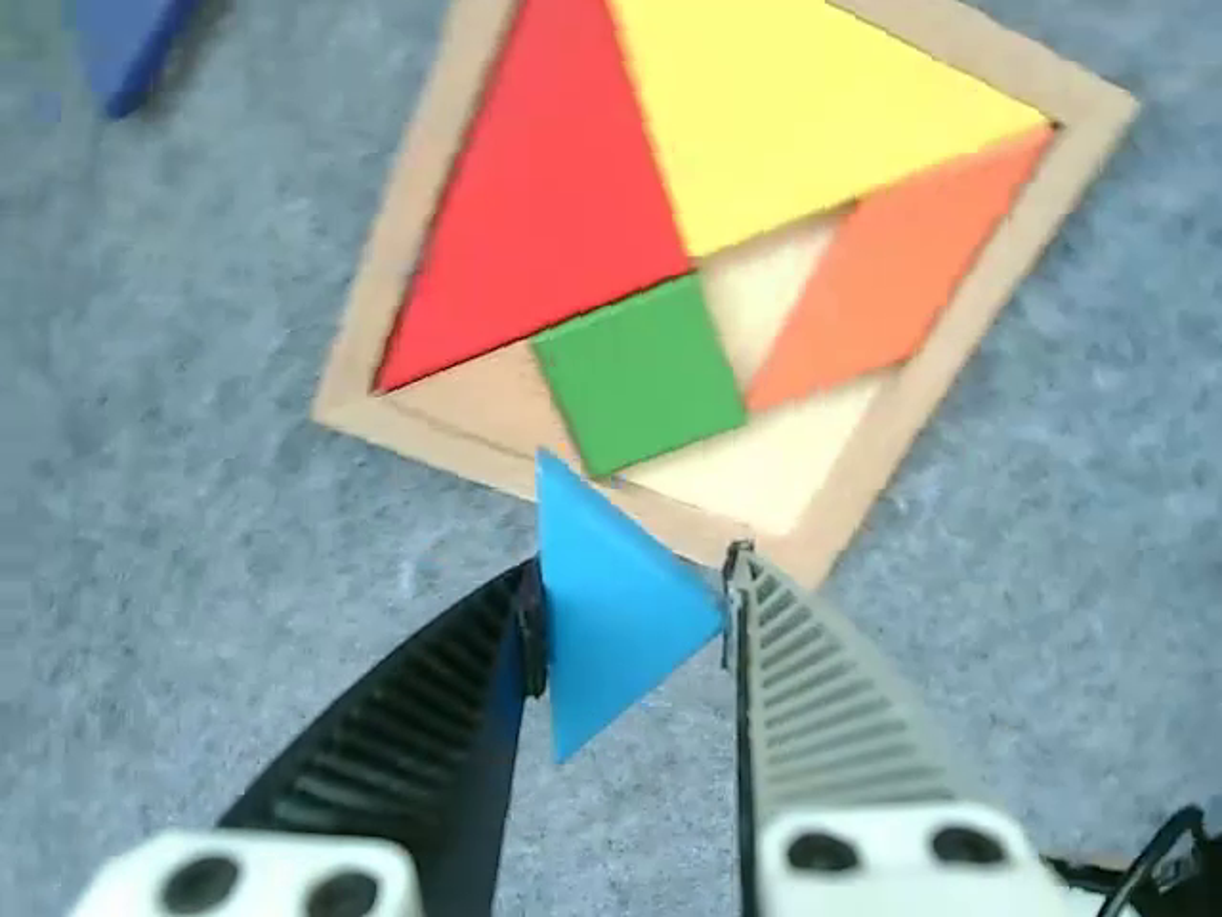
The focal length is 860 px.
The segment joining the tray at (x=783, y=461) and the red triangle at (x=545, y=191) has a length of 0.080 meters.
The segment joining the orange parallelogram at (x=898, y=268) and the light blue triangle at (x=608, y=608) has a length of 0.094 meters.
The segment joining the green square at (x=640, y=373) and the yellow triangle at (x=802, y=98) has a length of 0.060 meters.
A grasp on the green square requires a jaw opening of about 0.036 meters.
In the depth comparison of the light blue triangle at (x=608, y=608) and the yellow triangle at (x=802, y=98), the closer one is the light blue triangle.
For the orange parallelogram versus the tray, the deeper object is the tray.
